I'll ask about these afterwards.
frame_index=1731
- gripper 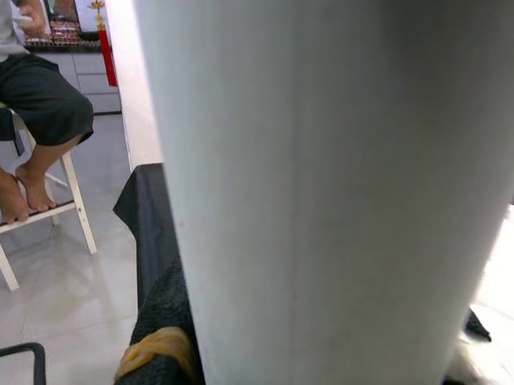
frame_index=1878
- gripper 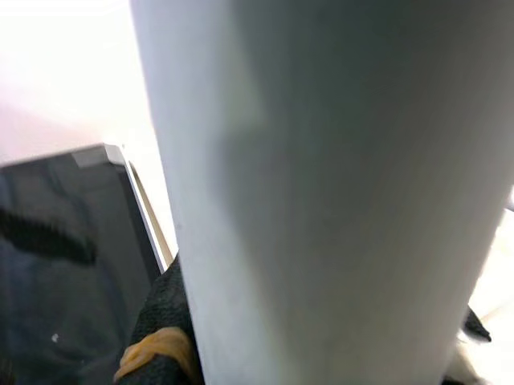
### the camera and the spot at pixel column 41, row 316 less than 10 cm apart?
no

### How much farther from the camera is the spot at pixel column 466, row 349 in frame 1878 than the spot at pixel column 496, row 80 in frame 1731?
2.5 cm

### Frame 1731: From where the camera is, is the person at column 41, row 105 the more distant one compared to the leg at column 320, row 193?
yes

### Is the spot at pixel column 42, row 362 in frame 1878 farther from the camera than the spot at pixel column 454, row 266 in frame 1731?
yes

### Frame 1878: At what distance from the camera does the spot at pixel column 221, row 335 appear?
6.4 cm

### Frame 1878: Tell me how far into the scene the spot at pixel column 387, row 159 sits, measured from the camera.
4.3 cm

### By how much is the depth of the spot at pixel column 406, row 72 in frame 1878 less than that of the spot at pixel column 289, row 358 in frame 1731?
2.1 cm

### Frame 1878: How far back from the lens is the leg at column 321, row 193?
4.5 cm

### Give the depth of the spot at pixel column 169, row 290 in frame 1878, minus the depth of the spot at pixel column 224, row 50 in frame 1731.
2.7 cm

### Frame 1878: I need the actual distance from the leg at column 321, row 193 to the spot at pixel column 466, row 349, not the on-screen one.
5.1 cm

